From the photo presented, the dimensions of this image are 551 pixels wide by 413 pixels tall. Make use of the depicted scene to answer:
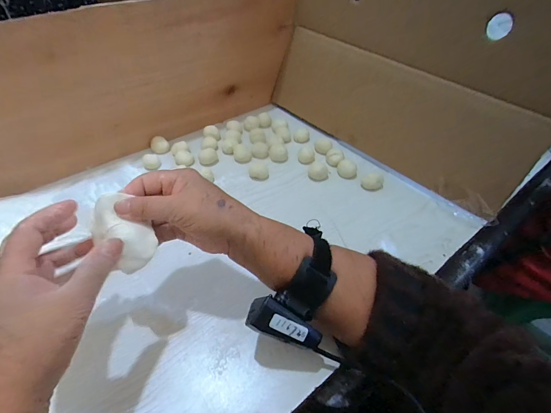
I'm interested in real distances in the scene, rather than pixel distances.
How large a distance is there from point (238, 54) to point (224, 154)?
7.07 inches

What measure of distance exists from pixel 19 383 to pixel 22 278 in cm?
6.6

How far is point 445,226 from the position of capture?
0.45 m

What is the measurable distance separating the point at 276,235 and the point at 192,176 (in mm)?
101

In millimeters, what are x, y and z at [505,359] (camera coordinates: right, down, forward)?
(176, 117, 234)

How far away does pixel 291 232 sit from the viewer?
0.30 m

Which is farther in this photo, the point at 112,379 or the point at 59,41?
the point at 59,41

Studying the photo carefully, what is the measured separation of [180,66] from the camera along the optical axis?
0.51 m

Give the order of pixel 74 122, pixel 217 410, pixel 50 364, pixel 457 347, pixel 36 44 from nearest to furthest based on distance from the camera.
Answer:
pixel 50 364, pixel 457 347, pixel 217 410, pixel 36 44, pixel 74 122

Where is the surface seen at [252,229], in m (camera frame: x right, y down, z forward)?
(-0.021, 0.022, 0.283)

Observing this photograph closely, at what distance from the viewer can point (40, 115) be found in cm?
43.2

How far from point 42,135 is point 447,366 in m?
0.57

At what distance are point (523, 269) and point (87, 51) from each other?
38.14 inches

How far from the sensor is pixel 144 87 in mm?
493

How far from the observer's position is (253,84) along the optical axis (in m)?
0.61

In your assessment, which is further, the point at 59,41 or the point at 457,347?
the point at 59,41

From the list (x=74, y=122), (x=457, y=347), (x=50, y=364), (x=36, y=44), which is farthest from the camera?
(x=74, y=122)

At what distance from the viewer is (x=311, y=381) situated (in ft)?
1.01

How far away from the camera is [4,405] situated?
0.18 meters

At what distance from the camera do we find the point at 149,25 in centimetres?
43.7

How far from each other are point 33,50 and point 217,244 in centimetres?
34.8

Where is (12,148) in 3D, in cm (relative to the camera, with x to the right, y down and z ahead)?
(-37.5, -8.3, 43.6)

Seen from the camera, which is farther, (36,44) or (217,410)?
(36,44)
